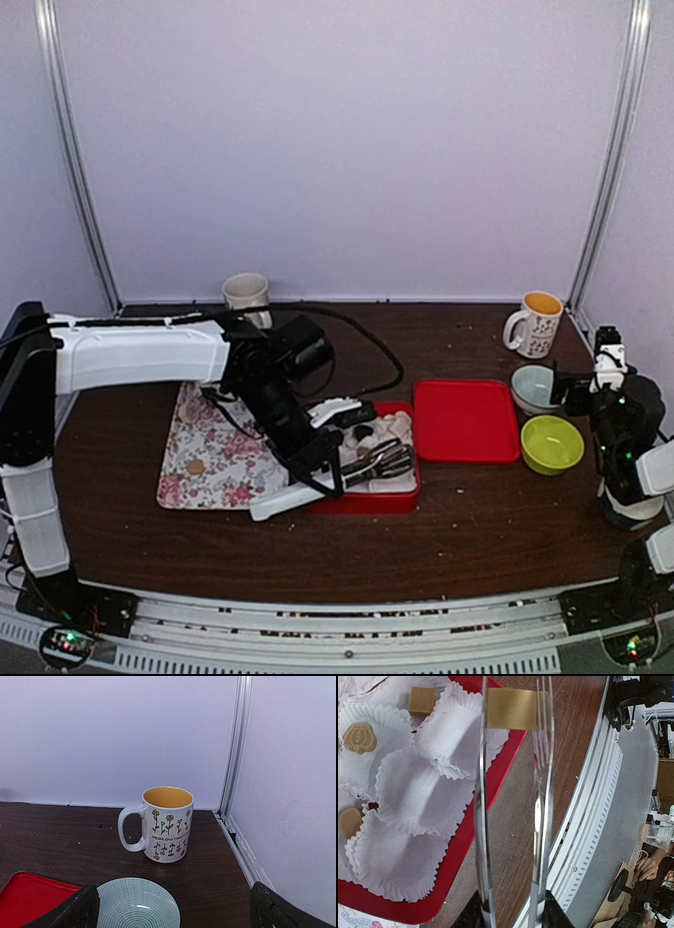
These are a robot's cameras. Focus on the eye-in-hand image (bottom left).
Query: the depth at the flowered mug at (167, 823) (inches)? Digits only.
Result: 10.9
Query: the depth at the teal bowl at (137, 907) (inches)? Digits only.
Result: 8.0
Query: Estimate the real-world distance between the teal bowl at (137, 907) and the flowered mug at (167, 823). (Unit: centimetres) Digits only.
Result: 13.4
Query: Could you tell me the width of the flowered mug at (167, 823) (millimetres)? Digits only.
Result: 123
